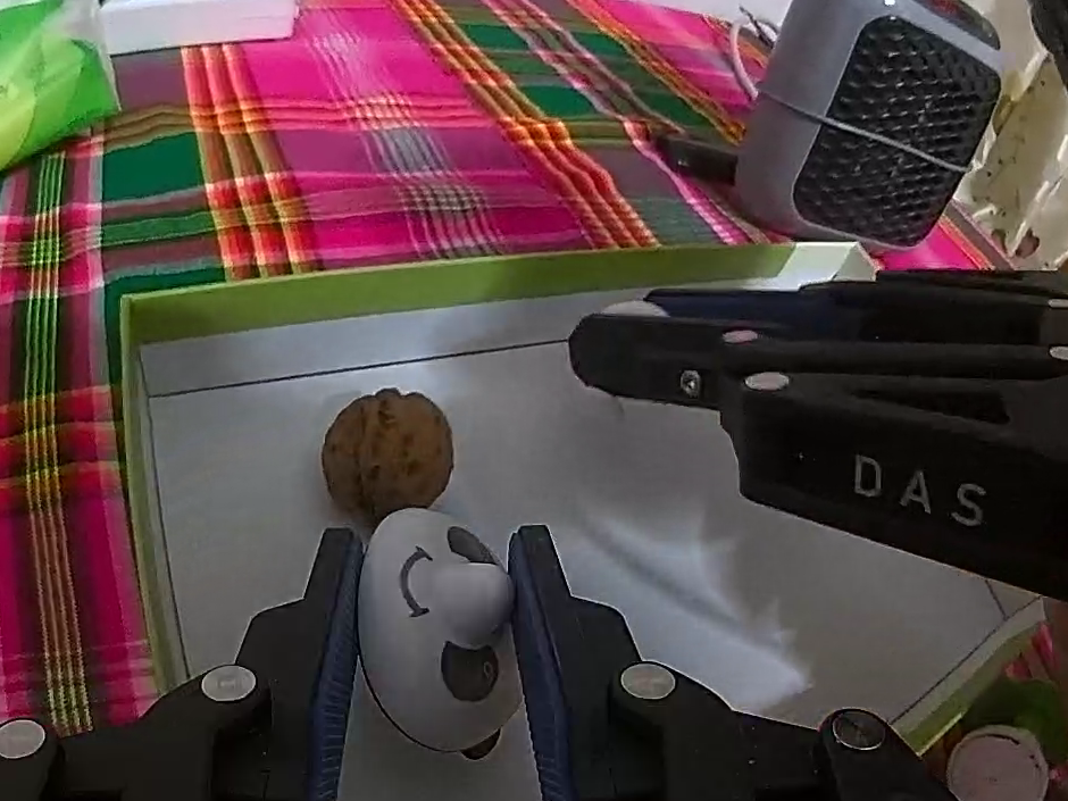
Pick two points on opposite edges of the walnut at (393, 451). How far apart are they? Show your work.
Real size ≈ 2.9 cm
Edge pixels: (323, 477), (451, 431)
Apparent size = √((451 − 323)² + (477 − 431)²) = 136 px
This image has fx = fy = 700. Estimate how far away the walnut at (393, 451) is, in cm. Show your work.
Depth = focal length × real size / apparent size = 700 × 2.9 / 136 = 14.9 cm
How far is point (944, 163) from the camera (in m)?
0.237
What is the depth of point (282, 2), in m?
0.298
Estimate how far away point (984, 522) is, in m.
0.063
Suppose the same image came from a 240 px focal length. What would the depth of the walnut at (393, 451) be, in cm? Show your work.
Depth = focal length × real size / apparent size = 240 × 2.9 / 136 = 5.1 cm
